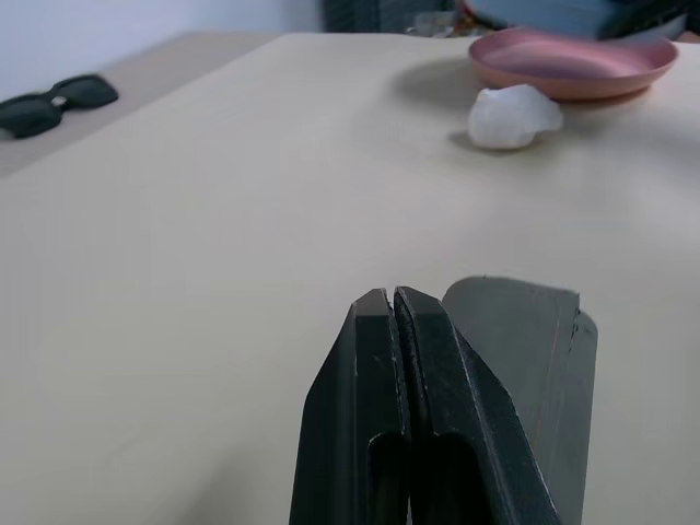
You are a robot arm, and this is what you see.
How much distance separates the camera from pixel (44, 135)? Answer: 443 millimeters
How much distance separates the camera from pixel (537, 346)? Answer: 144 millimeters
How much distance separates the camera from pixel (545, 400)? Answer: 127 millimeters
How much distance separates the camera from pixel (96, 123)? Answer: 457 millimeters
